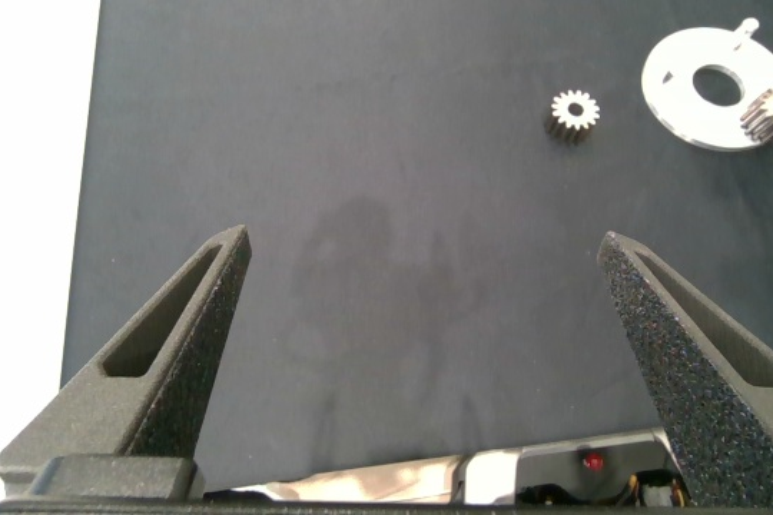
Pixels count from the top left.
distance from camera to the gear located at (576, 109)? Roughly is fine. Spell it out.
seventeen inches
